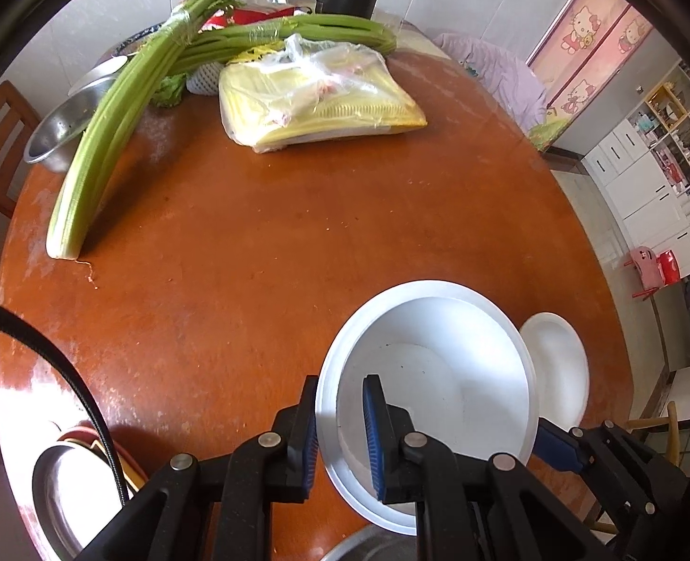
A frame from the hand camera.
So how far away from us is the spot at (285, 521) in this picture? 14.9cm
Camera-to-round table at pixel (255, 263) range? 22.0cm
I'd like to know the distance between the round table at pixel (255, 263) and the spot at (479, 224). 22.7cm
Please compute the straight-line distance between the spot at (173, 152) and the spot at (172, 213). 8.8cm
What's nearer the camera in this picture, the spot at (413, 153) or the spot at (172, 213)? The spot at (172, 213)
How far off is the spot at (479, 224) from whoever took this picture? 28.2cm
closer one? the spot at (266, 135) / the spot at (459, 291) The spot at (459, 291)
